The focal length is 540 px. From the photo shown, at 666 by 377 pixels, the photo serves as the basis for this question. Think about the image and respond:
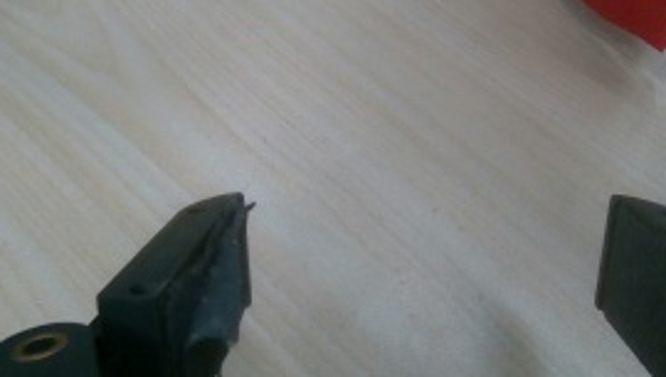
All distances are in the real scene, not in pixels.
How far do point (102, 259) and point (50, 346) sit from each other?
0.07 metres

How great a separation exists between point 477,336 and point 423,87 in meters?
0.07

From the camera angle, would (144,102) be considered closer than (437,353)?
No

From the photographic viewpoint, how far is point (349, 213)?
13.6cm

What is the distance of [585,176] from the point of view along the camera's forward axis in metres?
0.14

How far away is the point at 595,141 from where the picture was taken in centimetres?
14.5

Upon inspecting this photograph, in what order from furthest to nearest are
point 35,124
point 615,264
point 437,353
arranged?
1. point 35,124
2. point 437,353
3. point 615,264

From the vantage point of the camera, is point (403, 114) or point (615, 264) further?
point (403, 114)

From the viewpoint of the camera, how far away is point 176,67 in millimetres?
158

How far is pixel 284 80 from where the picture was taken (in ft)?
0.51

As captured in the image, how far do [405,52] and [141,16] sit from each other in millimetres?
81

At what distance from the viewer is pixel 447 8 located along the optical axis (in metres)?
0.17

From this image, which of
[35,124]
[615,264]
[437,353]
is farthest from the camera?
[35,124]

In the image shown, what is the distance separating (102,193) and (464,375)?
98 millimetres

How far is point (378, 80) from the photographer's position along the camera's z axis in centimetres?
15.5

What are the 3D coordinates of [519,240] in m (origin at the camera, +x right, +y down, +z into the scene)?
(0.047, 0.013, 0.131)

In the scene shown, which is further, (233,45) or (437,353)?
(233,45)

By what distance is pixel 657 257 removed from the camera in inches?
3.02

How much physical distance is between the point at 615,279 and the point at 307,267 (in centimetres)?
6.8

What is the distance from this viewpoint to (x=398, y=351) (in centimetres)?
11.9

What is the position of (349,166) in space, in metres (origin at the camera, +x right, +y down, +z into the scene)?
(0.005, -0.006, 0.142)

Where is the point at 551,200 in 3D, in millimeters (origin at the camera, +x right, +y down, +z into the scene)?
(57, 3, 136)
